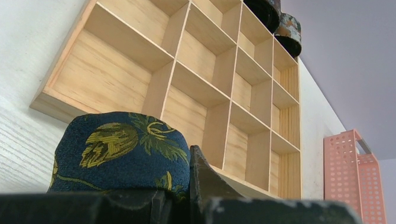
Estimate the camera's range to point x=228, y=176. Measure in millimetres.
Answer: Its depth is about 334 mm.
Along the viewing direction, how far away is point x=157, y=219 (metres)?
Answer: The depth is 0.062 m.
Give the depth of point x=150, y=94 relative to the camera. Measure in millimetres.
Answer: 321 mm from the camera.
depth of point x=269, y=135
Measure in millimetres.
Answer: 434 mm from the camera.
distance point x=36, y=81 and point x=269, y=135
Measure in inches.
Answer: My estimate is 13.6 in.
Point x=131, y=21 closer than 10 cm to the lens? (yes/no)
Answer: no
